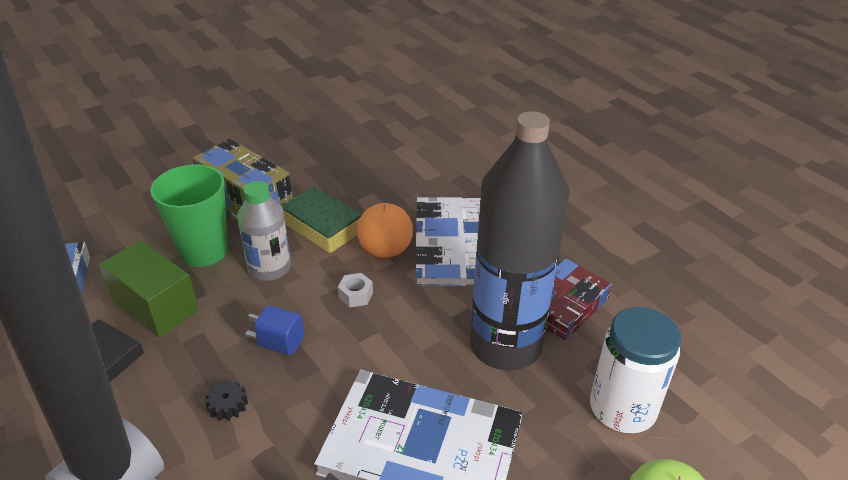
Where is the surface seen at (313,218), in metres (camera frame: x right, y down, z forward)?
(-0.151, -0.029, 1.020)

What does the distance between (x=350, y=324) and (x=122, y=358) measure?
0.26 m

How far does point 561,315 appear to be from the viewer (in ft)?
2.93

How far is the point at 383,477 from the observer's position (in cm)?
73.7

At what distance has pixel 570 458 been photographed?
778 mm

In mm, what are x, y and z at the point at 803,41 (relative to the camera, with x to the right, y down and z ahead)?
(774, -405, 1519)

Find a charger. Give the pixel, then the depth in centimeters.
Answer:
[277, 330], 85.3 centimeters

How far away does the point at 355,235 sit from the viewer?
104.0cm

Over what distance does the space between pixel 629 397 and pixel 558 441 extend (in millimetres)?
92

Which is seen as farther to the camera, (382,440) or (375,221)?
(375,221)

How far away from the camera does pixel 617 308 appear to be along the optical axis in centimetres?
94.3

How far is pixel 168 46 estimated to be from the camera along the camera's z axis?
1473mm

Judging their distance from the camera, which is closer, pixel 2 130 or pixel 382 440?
pixel 2 130

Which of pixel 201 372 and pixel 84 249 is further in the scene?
pixel 84 249

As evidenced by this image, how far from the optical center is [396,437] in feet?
2.53

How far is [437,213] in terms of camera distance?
1.06 metres

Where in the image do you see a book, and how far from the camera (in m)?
(417, 434), 0.775 m

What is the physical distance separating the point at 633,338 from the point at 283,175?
528mm

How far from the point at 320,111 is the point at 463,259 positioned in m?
0.46
